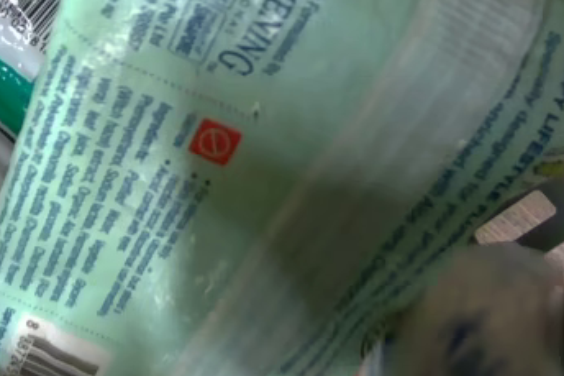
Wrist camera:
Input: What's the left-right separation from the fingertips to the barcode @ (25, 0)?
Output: 2.5 inches left, more or less.
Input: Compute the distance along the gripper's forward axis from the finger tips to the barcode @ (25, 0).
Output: Around 3.8 inches to go.
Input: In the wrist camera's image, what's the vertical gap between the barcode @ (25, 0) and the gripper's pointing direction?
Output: Around 1.1 inches up, I think.
